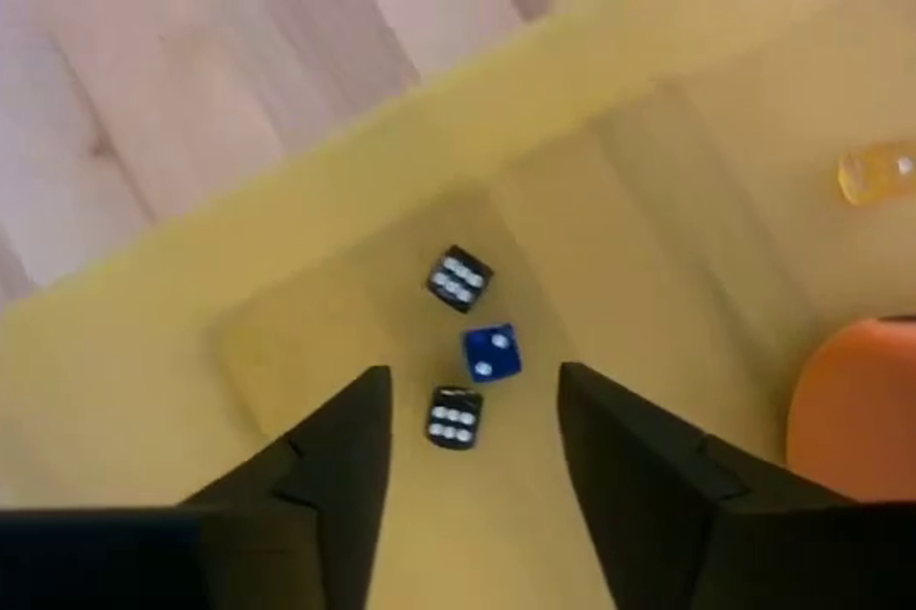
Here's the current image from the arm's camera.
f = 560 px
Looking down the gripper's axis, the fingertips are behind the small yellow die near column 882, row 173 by 41 millimeters.
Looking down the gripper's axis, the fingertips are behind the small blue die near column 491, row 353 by 38 millimeters.
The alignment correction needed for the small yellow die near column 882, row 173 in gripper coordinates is 99 millimeters to the right and 38 millimeters up.
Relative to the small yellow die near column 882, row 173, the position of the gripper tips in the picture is lower.
